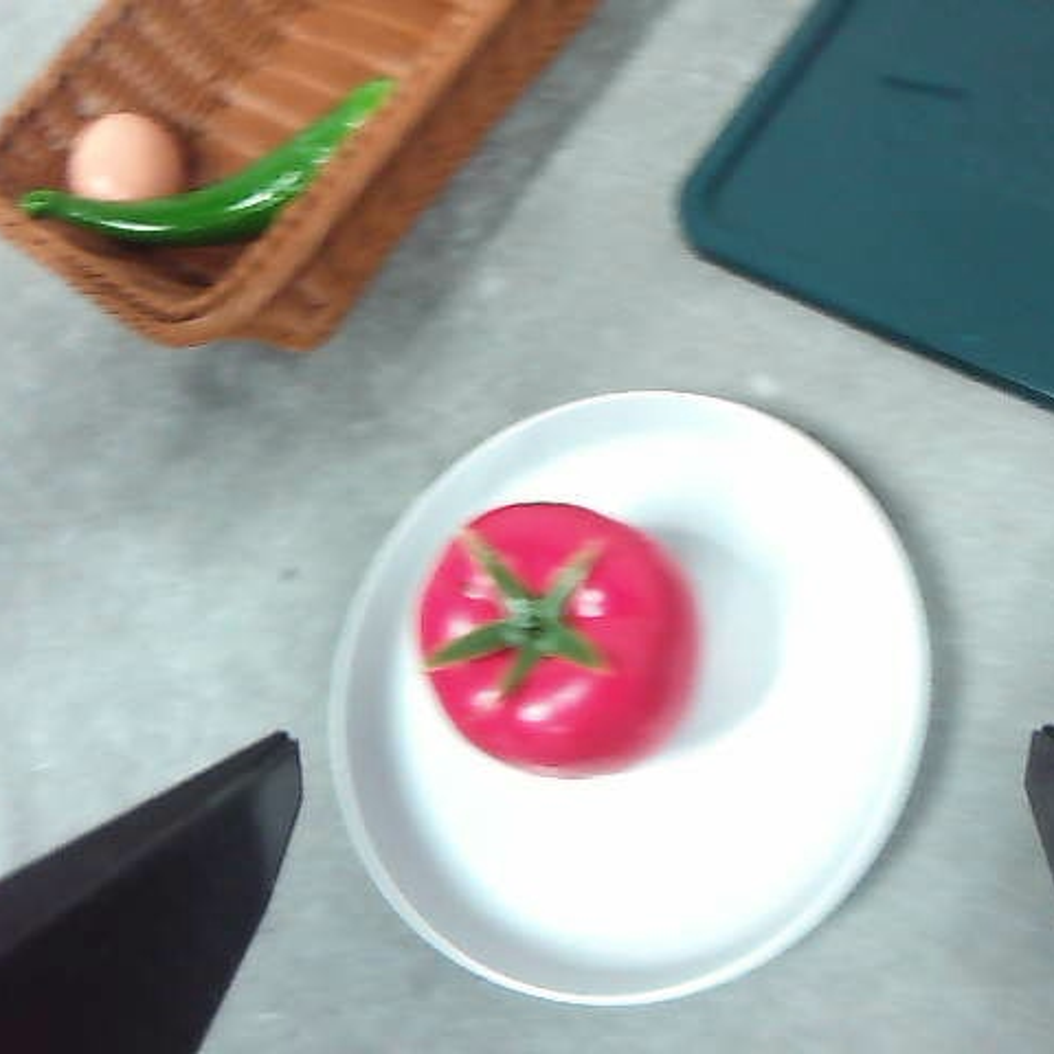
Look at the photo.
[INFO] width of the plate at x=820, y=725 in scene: 7.4 in
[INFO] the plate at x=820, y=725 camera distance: 11.3 in
